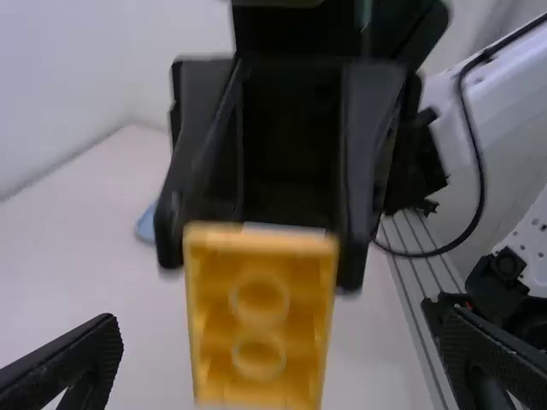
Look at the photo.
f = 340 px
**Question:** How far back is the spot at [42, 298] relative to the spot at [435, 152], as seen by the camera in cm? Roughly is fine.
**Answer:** 16

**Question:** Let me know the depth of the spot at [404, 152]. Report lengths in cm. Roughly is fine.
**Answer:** 15

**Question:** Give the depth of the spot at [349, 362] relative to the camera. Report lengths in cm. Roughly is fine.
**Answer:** 44

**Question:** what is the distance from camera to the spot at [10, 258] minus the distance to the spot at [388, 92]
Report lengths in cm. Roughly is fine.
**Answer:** 32

